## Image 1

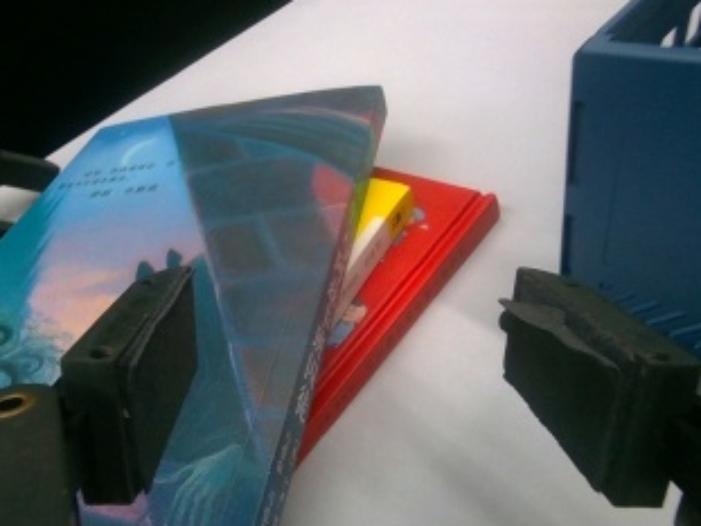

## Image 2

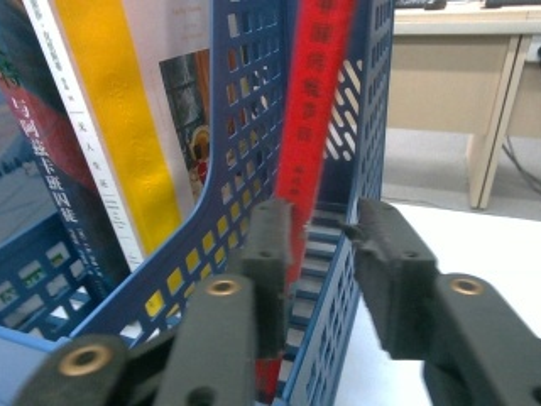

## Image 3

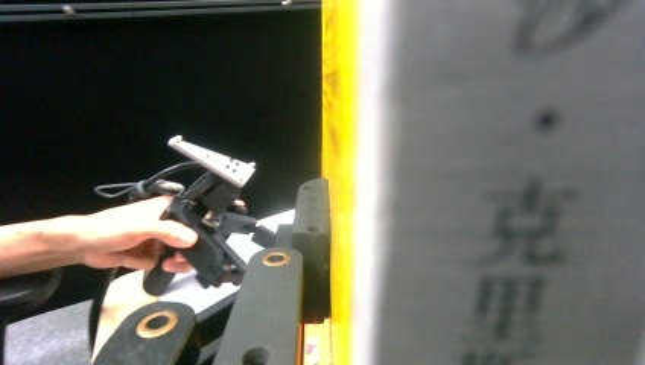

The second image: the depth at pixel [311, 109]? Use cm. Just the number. 12.5
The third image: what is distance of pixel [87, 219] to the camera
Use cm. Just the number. 29.9
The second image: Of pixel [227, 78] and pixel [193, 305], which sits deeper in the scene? pixel [227, 78]
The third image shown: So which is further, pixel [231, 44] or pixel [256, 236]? pixel [231, 44]
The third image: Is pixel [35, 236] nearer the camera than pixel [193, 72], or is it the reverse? pixel [35, 236]
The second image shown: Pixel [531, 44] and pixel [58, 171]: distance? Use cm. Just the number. 135.5
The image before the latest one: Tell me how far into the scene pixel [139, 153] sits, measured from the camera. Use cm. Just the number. 21.1
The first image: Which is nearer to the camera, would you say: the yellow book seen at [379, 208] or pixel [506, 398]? pixel [506, 398]
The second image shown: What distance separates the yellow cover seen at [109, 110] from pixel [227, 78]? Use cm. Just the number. 6.8
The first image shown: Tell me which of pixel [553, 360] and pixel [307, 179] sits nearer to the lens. pixel [553, 360]
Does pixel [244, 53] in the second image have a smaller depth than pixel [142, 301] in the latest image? yes
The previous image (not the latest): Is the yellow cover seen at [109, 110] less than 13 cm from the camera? no
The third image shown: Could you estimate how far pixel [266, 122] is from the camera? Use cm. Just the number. 120.3
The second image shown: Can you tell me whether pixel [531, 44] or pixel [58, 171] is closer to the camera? pixel [58, 171]
